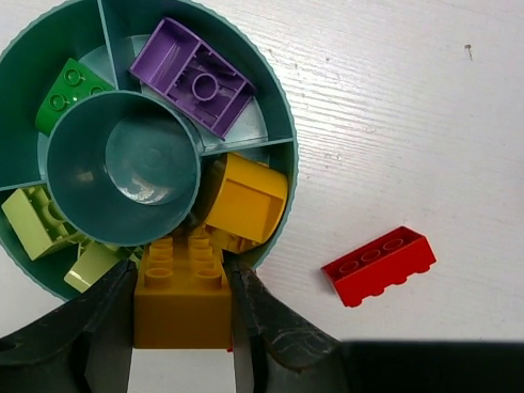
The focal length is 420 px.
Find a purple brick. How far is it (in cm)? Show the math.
Pixel: (192, 76)
Edges: (147, 42), (241, 112)
Size in pixels = sqrt((241 - 147)^2 + (112 - 42)^2) = 117 px
True size ≈ 6.0 cm
Depth = focal length * true size / size in pixels = 420 * 6.0 / 117 = 21.5 cm
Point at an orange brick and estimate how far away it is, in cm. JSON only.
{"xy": [184, 296], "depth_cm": 12.7}
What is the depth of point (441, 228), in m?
0.29
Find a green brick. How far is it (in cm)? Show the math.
Pixel: (70, 91)
Edges: (45, 135), (91, 72)
Size in pixels = sqrt((91 - 45)^2 + (135 - 72)^2) = 78 px
True size ≈ 4.5 cm
Depth = focal length * true size / size in pixels = 420 * 4.5 / 78 = 24.2 cm
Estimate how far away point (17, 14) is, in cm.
26.6
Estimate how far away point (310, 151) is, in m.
0.28
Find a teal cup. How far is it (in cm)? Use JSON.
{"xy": [0, 104], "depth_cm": 19.9}
